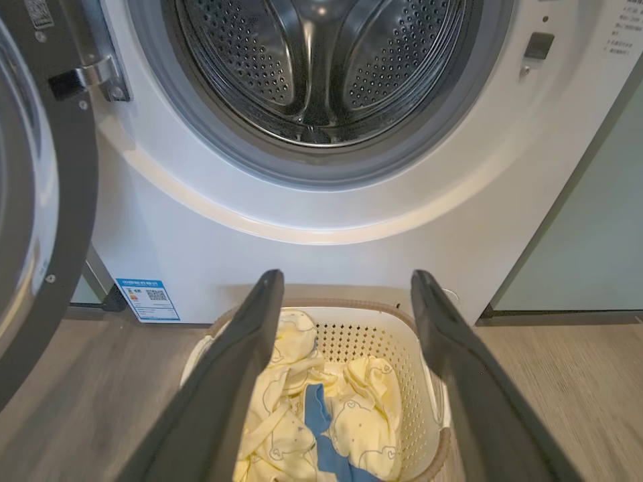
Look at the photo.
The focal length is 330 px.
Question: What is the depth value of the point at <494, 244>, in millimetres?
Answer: about 427 millimetres

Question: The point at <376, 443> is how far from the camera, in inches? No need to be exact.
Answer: about 15 inches

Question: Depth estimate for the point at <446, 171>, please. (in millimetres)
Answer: about 369 millimetres

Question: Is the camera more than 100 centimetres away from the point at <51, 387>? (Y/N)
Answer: N

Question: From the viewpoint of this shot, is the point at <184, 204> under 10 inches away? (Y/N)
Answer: N

